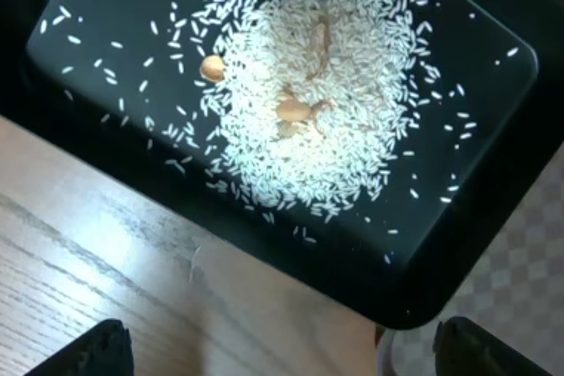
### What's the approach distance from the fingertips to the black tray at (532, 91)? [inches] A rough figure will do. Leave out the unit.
8

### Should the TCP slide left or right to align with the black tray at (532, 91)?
right

